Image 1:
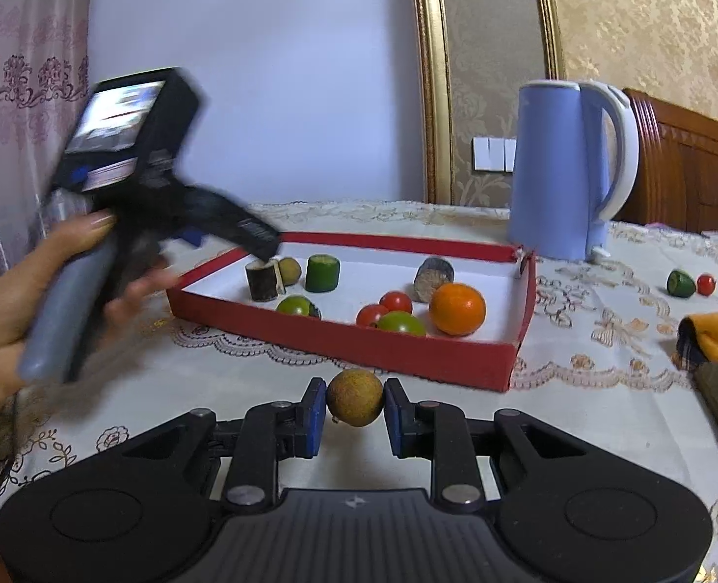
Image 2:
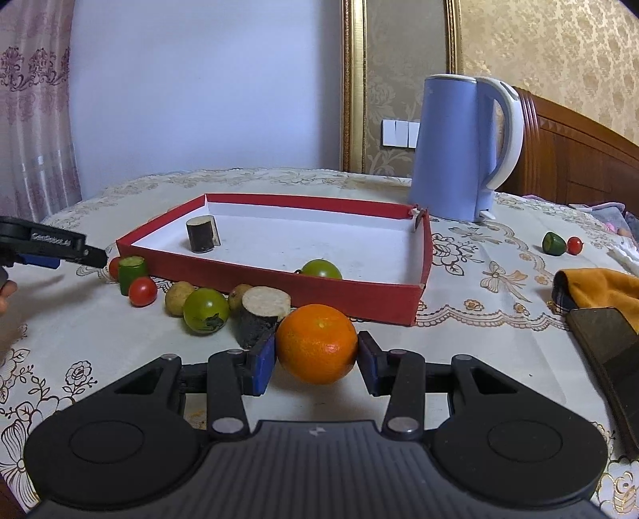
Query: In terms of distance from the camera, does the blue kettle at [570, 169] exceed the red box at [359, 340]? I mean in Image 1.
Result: Yes
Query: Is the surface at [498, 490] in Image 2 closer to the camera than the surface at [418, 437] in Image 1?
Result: Yes
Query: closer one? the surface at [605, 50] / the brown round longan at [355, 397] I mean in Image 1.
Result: The brown round longan at [355, 397]
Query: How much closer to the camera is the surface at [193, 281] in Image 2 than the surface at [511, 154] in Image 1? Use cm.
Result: 61.9 cm
